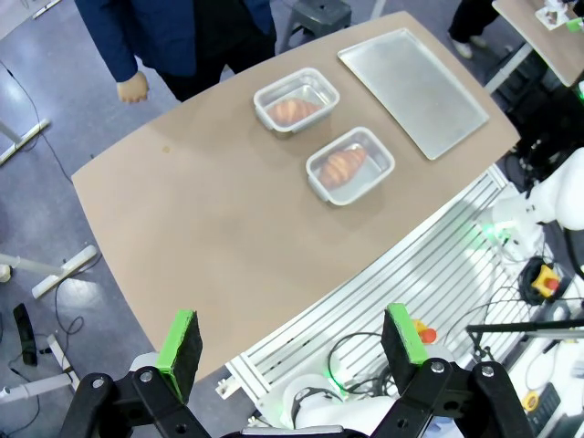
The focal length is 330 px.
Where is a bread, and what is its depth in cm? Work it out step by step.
Pixel: (341, 166)
Edge pixels: (331, 155), (353, 177)
Span in the image = sqrt((353 - 331)^2 + (177 - 155)^2) = 31 px
Physical span ≈ 7.2 cm
Depth = focal length * physical span / span in the image = 330 * 7.2 / 31 = 76.6 cm
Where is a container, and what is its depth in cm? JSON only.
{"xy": [378, 164], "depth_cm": 78.0}
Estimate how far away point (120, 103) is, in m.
1.736
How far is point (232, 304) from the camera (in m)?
0.686
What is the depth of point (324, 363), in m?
0.795
